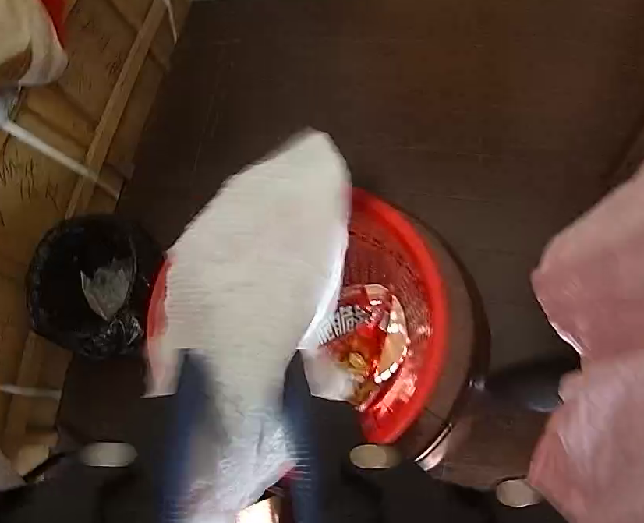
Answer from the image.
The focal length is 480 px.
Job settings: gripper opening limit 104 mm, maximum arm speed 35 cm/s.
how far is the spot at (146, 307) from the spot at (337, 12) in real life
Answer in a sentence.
The straight-line distance between the spot at (337, 12) and the spot at (146, 307) is 874 millimetres.
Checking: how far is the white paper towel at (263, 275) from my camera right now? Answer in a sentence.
Seen from the camera, the white paper towel at (263, 275) lies at a depth of 118 millimetres.
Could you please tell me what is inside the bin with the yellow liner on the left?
The liner is black, not yellow; something crumpled and pale is inside.
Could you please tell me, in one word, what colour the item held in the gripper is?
White
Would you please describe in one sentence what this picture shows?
A gripper holds a blurry white sheet of thin material above a red basket with a shiny snack packet in it, with a black-lined bin on the left and pink material on the right, all over a dark brown surface.
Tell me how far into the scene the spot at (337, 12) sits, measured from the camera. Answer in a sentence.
The spot at (337, 12) appears at a camera distance of 1113 millimetres.
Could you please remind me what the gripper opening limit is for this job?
104 mm
